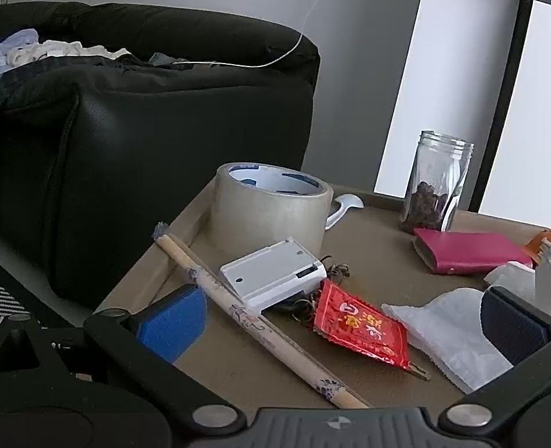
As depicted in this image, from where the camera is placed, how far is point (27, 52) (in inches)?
48.60

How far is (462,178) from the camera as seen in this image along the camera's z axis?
1.412ft

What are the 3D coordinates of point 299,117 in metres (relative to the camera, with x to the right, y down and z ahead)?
(0.073, -0.330, 1.329)

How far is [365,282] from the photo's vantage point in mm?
323

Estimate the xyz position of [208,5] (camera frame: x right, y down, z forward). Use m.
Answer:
(-0.334, -0.975, 1.793)

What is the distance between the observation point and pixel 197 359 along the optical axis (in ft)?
0.674

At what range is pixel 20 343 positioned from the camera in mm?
87

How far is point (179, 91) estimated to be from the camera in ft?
2.874

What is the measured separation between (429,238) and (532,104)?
67.4cm

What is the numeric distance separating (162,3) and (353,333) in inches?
83.44

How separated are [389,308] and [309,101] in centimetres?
124.1

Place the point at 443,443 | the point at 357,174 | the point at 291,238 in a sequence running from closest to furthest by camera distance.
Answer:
the point at 443,443 → the point at 291,238 → the point at 357,174

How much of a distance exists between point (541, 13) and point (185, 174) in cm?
86.7

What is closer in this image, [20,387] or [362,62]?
[20,387]

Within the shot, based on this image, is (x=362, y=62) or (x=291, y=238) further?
(x=362, y=62)

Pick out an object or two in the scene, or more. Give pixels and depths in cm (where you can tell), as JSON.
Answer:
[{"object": "tape roll", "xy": [270, 210], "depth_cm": 30.1}, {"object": "wooden stick", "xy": [256, 321], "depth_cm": 22.5}, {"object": "red packet", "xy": [361, 324], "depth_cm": 23.2}, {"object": "black sofa", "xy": [127, 119], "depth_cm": 75.2}, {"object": "glass jar", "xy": [434, 189]}]

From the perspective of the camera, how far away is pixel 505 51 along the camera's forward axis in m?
0.909

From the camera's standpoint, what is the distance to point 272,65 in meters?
1.313
